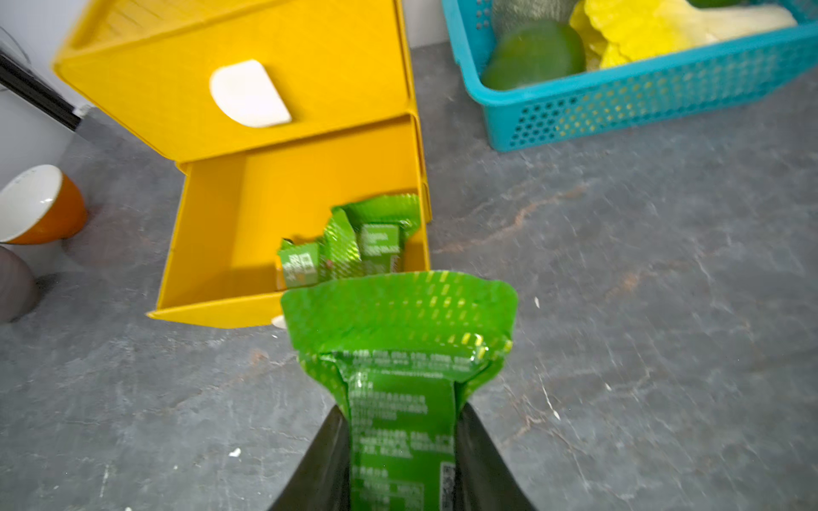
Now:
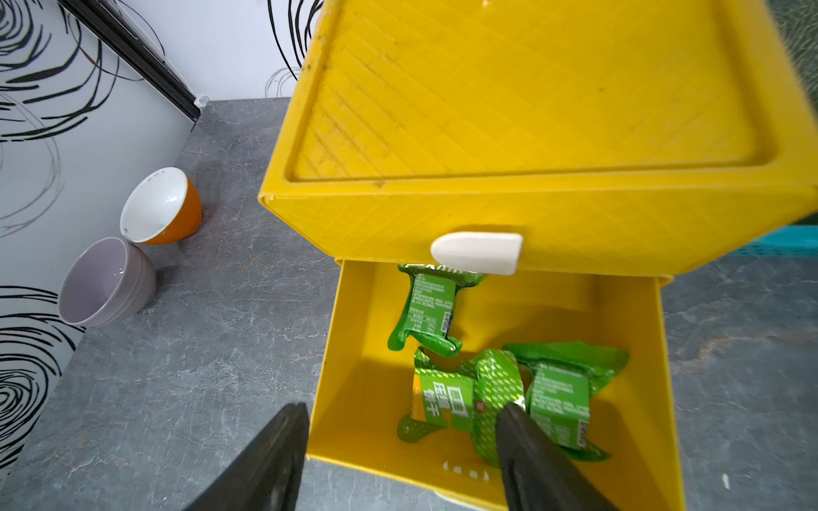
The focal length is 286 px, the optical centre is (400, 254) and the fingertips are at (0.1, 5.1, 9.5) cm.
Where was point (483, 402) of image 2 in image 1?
[331, 260]
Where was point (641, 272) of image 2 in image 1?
[393, 110]
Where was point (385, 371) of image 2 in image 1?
[255, 272]
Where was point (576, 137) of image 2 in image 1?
out of view
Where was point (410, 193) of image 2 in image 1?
[160, 33]
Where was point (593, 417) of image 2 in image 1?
[405, 254]
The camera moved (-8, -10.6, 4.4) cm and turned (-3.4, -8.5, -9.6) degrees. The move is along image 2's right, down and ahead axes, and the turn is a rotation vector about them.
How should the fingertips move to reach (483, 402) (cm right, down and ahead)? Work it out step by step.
In image 1: (331, 260)
Lens distortion: small
With the camera's turn undone = (331, 260) rotated by (3.4, 8.5, 9.6) degrees = (376, 235)
Parallax in y = 235 - 402 = -167 px
Pixels from centre = 235 - 254 = -19 px
Depth = (focal length * move down - pixels from centre * move ahead) / parallax = (286 * (-10.6) - (-19) * 4.4) / (-167) = (-3031.6 - (-83.6)) / (-167) = -2948 / (-167) = 17.7 cm
Right of the camera ≈ 5.1 cm
Down from the camera ≈ 8.6 cm
From the fingertips = (right, down, depth) - fingertips = (5.1, 8.6, 17.7) - (0.1, 5.1, 9.5) = (5.0, 3.5, 8.2) cm
Between the fingers? no
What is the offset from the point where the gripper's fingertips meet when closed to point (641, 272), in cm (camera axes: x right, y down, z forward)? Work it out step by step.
In image 1: (393, 110)
Lens distortion: small
With the camera's turn undone = (393, 110) rotated by (3.4, 8.5, 9.6) degrees = (463, 90)
Parallax in y = 90 - 272 = -182 px
Pixels from centre = 90 - 254 = -164 px
Depth = (focal length * move down - pixels from centre * move ahead) / parallax = (286 * (-10.6) - (-164) * 4.4) / (-182) = (-3031.6 - (-721.6)) / (-182) = -2310 / (-182) = 12.7 cm
Right of the camera = (x - centre x) * depth / focal length = (641 - 400) * 12.7 / 286 = 10.7 cm
Down from the camera = (y - centre y) * depth / focal length = (272 - 254) * 12.7 / 286 = 0.8 cm
From the fingertips = (right, down, depth) - fingertips = (10.7, 0.8, 12.7) - (0.1, 5.1, 9.5) = (10.6, -4.3, 3.2) cm
Between the fingers? no
